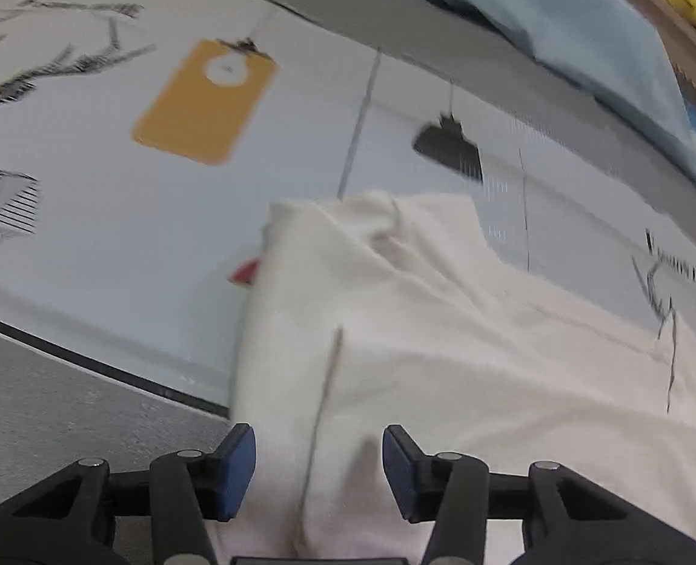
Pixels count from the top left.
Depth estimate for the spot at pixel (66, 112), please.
216mm
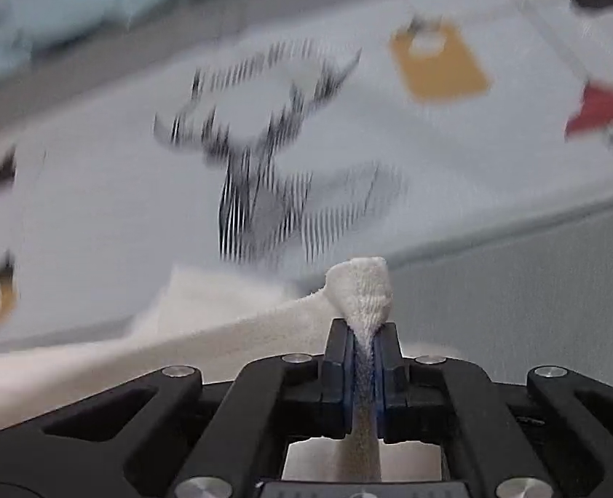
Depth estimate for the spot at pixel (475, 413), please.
77mm
